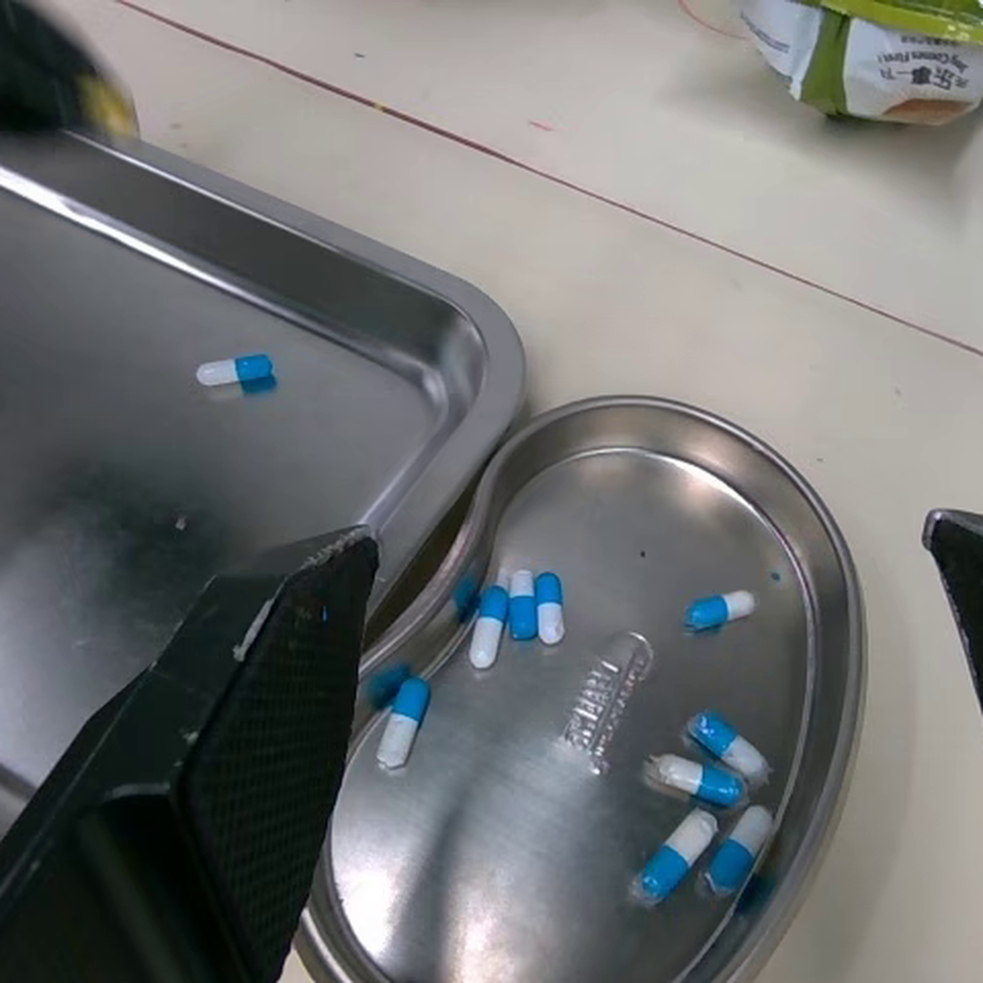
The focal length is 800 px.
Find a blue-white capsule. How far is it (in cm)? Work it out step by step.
Location: (412, 697)
Endpoints: (387, 768), (420, 678)
Apparent size = √((420 − 387)² + (768 − 678)²) = 96 px
True size ≈ 2.2 cm
Distance = focal length × true size ÷ apparent size = 800 × 2.2 ÷ 96 = 18.3 cm
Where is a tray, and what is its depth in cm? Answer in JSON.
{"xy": [482, 861], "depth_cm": 18.2}
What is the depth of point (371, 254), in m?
0.27
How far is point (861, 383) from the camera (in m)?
0.28
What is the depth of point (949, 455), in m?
0.27
